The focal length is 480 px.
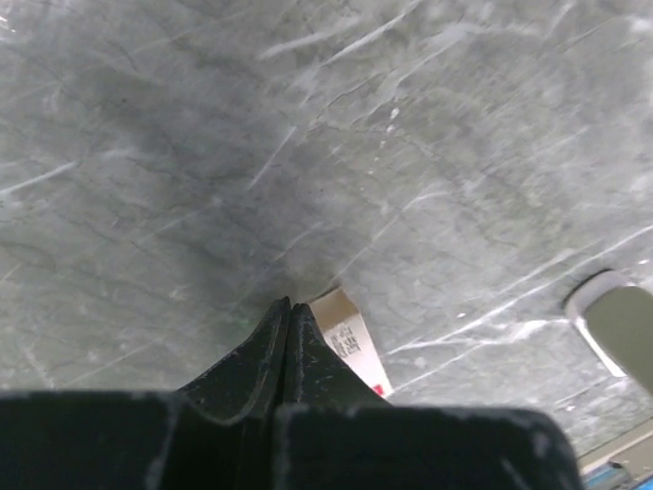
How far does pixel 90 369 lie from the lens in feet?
0.483

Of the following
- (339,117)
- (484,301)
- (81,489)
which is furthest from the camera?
(484,301)

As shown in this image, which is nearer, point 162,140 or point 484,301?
point 162,140

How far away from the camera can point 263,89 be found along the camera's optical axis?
112 millimetres

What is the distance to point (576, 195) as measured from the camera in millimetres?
176

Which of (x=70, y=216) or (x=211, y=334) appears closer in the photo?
(x=70, y=216)

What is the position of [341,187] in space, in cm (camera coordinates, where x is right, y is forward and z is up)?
(0.4, 13.7, 1.6)

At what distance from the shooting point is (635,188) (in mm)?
185

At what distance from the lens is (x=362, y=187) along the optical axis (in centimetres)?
14.0

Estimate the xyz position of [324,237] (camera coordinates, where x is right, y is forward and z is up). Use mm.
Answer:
(-1, 147, 2)

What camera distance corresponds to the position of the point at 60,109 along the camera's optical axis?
0.327ft

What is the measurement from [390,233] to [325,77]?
0.190 ft

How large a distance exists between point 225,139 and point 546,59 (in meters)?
0.091

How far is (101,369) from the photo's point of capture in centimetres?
14.9

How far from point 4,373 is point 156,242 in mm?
64

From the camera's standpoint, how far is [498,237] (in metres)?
0.175

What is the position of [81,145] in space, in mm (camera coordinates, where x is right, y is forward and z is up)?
(-55, 105, 22)

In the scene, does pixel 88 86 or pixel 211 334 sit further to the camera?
pixel 211 334

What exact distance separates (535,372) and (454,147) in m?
0.166

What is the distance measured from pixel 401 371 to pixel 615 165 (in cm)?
11.5

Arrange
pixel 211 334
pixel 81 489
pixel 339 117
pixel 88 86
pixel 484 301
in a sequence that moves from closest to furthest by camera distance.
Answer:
pixel 81 489, pixel 88 86, pixel 339 117, pixel 211 334, pixel 484 301

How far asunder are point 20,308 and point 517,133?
0.495 ft

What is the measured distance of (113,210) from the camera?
118 mm
